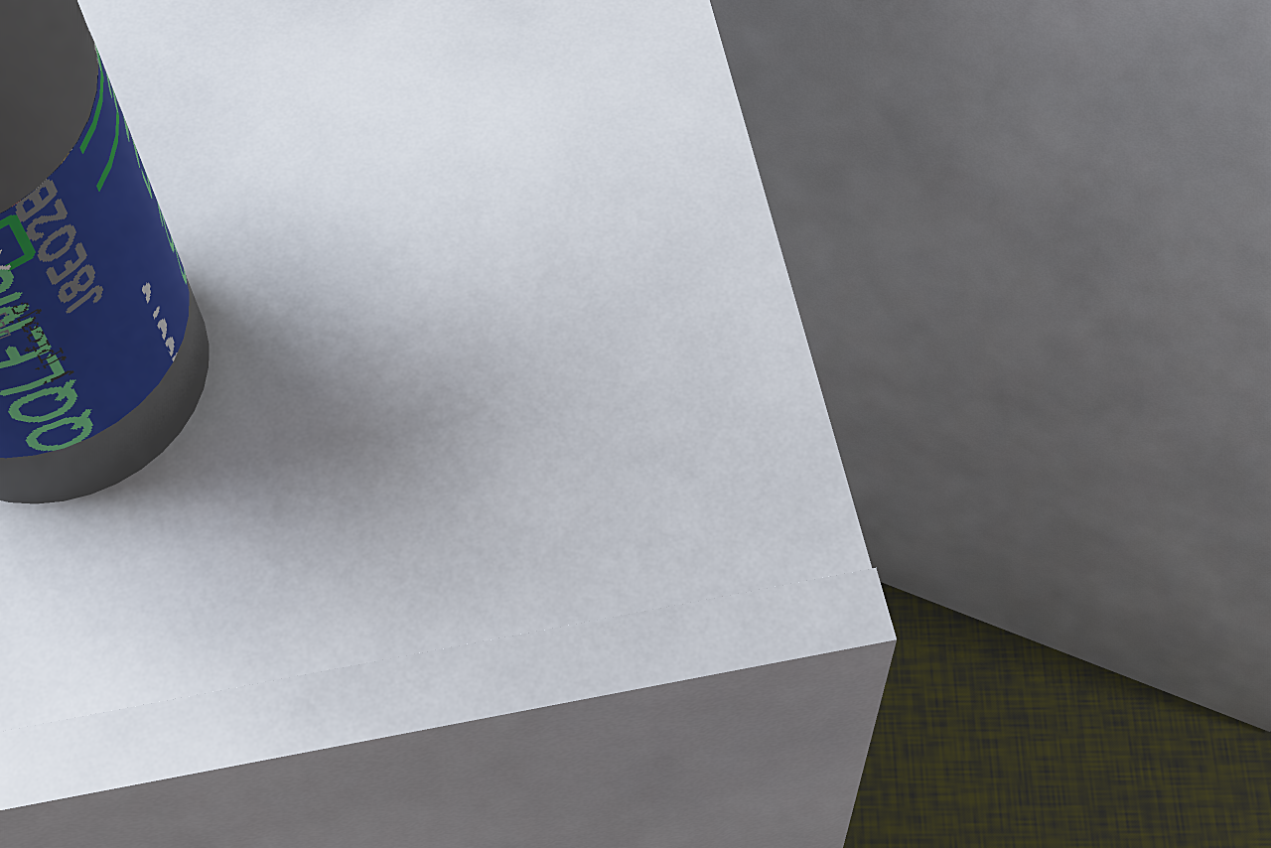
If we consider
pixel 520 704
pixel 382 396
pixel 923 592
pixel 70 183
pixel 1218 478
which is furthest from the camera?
pixel 923 592

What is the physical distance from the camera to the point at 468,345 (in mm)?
307

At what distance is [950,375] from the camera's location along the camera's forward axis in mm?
768

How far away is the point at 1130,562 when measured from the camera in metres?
0.830

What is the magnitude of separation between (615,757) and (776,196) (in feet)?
1.456

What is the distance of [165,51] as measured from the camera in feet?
1.112

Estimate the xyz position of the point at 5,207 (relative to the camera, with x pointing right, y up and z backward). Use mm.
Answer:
(-79, 27, -236)

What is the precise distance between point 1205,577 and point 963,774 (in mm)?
160

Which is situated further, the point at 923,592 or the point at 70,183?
the point at 923,592

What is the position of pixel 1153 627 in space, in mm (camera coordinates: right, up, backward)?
(238, -93, -869)

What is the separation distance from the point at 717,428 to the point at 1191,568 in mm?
565

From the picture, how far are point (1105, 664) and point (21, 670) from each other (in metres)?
0.719

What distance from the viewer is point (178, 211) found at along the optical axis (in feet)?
1.054

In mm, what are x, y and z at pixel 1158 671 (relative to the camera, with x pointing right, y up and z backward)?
(249, -118, -903)

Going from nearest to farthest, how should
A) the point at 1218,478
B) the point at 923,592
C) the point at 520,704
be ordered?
the point at 520,704 → the point at 1218,478 → the point at 923,592

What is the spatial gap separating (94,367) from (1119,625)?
689 millimetres

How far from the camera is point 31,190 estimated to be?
0.781 feet

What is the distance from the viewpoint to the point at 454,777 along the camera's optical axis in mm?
293

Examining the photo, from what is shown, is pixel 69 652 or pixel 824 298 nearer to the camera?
pixel 69 652

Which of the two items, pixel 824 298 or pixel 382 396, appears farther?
pixel 824 298

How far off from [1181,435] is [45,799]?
21.79 inches

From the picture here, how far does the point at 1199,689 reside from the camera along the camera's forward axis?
0.900 metres

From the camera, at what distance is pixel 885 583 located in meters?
0.947
